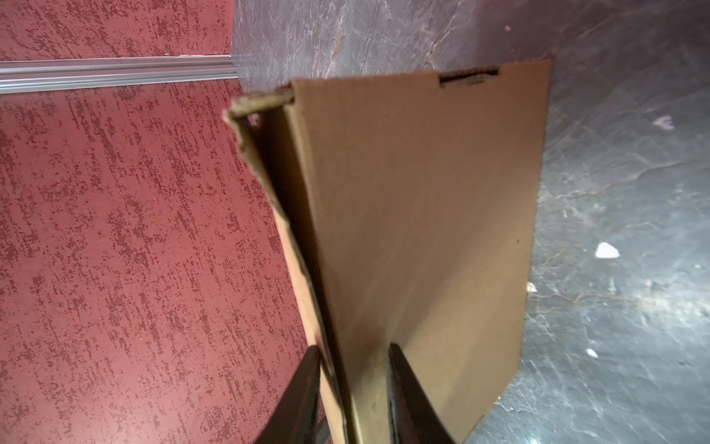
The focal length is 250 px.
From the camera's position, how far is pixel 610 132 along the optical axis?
11.5 cm

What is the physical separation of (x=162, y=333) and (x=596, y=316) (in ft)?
2.077

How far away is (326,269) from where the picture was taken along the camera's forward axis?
6.7cm

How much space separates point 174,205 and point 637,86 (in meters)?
0.651

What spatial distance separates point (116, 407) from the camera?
0.440 meters

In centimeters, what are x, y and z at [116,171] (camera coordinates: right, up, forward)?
(-46.4, 8.2, 49.3)

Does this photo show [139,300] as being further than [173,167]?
No

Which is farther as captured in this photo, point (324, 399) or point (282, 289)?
point (282, 289)

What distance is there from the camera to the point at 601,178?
0.399 ft

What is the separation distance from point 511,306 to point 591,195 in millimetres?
73

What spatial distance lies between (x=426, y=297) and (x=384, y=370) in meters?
0.029

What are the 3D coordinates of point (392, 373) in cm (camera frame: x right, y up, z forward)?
(1.3, -4.8, 8.0)

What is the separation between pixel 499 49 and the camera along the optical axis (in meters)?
0.140

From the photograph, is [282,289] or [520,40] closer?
[520,40]

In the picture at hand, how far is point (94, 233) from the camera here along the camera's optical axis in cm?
46.3

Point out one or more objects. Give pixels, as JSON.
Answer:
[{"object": "paper box", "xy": [422, 211]}]

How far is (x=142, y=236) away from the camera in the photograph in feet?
1.623

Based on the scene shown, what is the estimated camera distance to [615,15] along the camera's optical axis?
10.4cm
